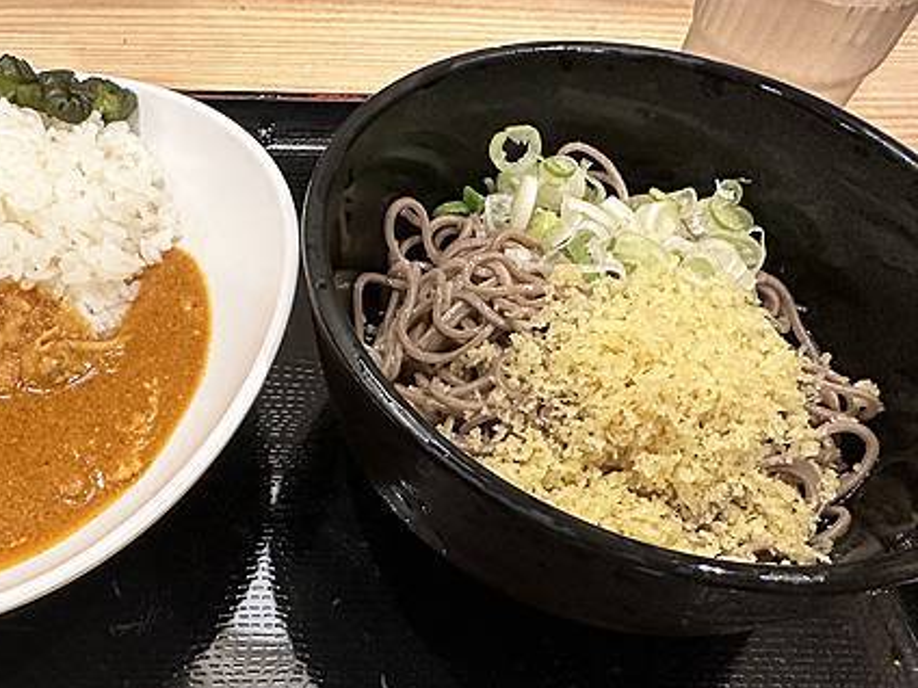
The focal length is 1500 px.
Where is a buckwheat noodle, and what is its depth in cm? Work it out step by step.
Position in the image: (509, 295)
Edge pixels: (358, 278), (877, 442)
Span in the image = √((877 - 358)² + (442 - 278)²) = 544 px
Actual span ≈ 14.3 cm
Depth = focal length × actual span / span in the image = 1500 × 14.3 / 544 = 39.4 cm
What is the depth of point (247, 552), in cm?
38.7
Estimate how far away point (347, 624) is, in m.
0.37
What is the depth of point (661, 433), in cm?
35.5
